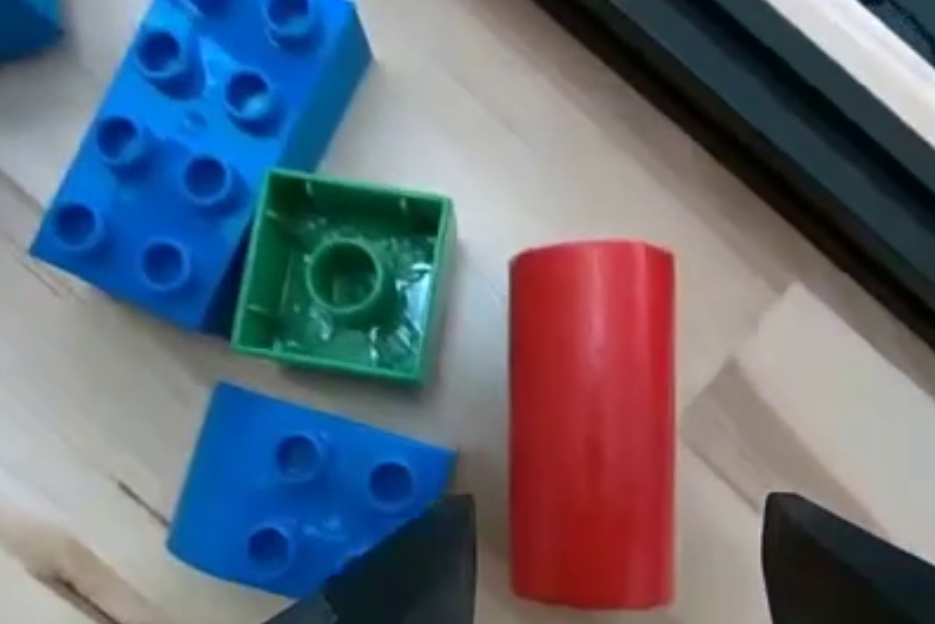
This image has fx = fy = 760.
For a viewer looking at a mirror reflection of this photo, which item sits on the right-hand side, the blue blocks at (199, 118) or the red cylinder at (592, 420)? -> The blue blocks.
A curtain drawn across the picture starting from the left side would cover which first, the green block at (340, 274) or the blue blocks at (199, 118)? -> The blue blocks.
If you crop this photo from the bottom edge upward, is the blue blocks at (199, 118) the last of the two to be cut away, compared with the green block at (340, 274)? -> Yes.
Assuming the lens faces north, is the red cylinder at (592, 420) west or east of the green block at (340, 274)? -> East.
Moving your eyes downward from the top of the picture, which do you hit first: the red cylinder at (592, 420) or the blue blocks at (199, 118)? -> The blue blocks.
